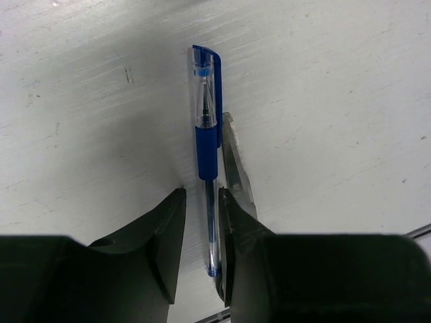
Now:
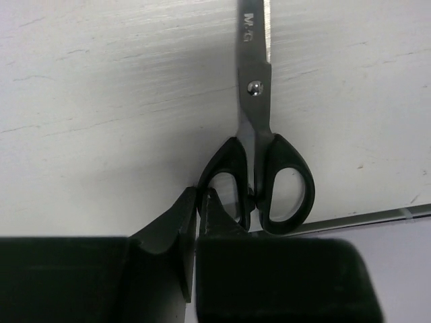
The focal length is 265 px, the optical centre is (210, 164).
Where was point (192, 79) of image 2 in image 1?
hidden
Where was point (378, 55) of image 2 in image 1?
[343, 179]
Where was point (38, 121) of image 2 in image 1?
hidden
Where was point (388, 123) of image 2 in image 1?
[355, 209]
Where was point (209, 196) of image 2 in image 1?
on the gripper
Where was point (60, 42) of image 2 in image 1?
hidden
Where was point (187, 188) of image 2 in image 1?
on the gripper
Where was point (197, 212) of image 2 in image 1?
on the gripper
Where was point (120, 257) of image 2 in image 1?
on the gripper
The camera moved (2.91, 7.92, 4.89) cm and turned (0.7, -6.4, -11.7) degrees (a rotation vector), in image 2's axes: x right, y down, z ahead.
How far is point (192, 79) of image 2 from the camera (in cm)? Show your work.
Match in image 1: hidden, so can't triangulate
Depth ≈ 11.7 cm
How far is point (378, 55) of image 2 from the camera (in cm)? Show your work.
Match in image 1: (343, 179)
Lens distortion: small
Corrected for the turn = (343, 179) rotated by (-0.7, 6.4, 11.7) degrees = (376, 215)
Parallax in y = 215 - 55 = 160 px
Pixels from centre = 215 - 164 = 51 px
Depth = (focal length * move down - pixels from centre * move ahead) / parallax = (265 * 7.92 - 51 * 4.89) / 160 = (2098.8 - 249.39) / 160 = 1849.41 / 160 = 11.6 cm
